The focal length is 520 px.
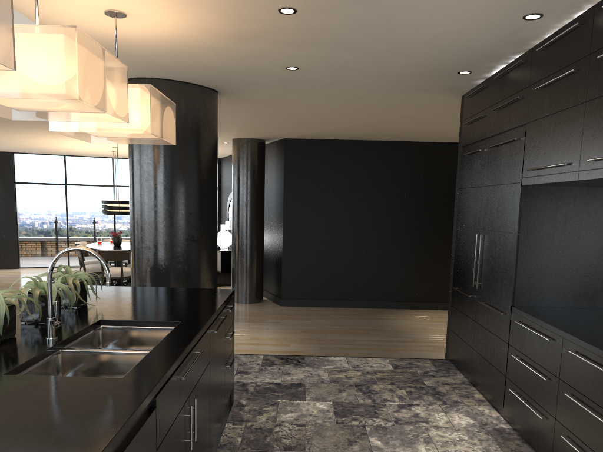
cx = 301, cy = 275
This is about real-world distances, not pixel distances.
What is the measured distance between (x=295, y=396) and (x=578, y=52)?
2.88 m

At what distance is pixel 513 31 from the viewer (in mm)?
3085

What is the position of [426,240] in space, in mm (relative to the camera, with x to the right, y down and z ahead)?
(2041, -580, 8521)

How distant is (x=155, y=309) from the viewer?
117 inches

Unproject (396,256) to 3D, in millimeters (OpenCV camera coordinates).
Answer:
(1565, -321, 8555)

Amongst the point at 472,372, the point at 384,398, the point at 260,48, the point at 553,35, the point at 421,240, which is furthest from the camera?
the point at 421,240

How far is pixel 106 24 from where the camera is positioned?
313cm

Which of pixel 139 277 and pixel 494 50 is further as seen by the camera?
pixel 139 277

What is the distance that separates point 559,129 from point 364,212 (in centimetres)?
554

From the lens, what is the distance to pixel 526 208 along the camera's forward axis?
3467mm

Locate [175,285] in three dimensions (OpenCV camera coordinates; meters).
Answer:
(-1.16, 0.09, 4.78)

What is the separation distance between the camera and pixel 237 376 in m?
4.42

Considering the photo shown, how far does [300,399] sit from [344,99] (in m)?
3.00

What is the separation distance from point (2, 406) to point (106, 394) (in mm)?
291

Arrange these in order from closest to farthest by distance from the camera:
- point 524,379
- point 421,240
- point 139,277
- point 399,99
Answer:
point 524,379, point 139,277, point 399,99, point 421,240

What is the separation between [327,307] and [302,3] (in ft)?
20.5

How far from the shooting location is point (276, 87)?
4717mm

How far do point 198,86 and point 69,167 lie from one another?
9.29 m

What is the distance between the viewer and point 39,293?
2609mm

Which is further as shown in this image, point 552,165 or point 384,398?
point 384,398

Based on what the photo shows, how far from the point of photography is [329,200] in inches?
332

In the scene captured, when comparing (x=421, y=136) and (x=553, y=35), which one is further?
(x=421, y=136)

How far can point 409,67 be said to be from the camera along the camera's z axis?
13.0 ft
